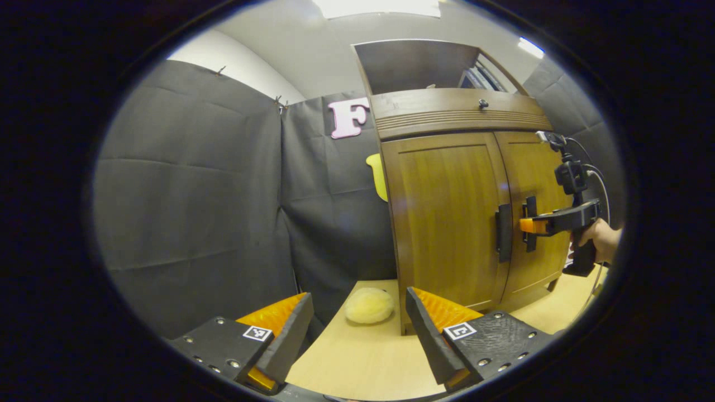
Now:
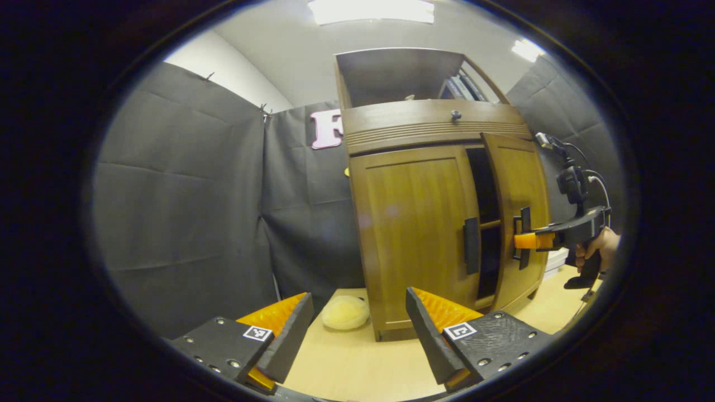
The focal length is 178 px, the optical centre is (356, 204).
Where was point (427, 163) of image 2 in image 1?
[459, 149]
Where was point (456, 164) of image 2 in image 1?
[487, 151]
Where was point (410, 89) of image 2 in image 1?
[430, 79]
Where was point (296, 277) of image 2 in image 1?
[317, 270]
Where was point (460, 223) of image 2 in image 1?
[493, 210]
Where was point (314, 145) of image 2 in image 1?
[333, 135]
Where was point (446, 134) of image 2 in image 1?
[475, 121]
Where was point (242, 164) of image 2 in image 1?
[260, 155]
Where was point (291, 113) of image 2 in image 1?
[308, 104]
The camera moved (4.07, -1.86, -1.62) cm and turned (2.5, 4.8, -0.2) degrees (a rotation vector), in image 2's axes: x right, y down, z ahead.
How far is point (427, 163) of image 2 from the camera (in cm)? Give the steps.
Same point in image 1: (459, 149)
Lens distortion: too large to triangulate
Estimated depth ~ 38.8 cm
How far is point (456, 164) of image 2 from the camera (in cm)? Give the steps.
Same point in image 1: (487, 151)
Lens distortion: too large to triangulate
Estimated depth ~ 37.7 cm
